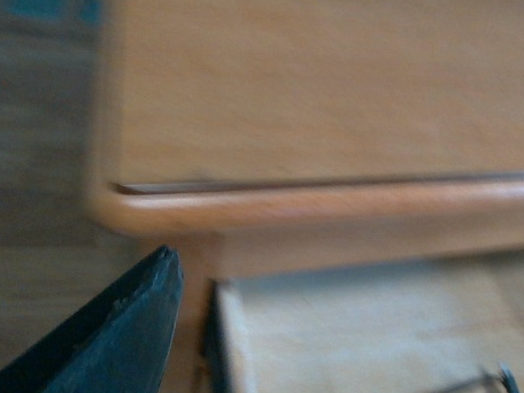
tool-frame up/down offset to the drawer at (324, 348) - 24 centimetres down
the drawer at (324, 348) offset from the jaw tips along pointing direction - 17 centimetres
